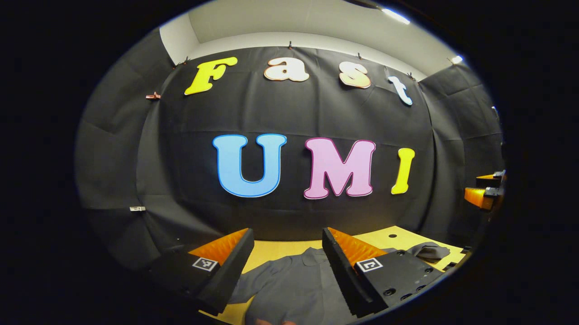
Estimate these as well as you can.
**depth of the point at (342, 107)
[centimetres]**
64.1 cm.

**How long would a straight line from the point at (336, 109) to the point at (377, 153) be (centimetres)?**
33.2 cm.

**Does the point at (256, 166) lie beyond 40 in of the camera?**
Nope.

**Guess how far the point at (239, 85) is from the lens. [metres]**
0.613 m.

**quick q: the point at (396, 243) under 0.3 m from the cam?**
Nope.

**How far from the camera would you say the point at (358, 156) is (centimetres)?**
64.5 cm.

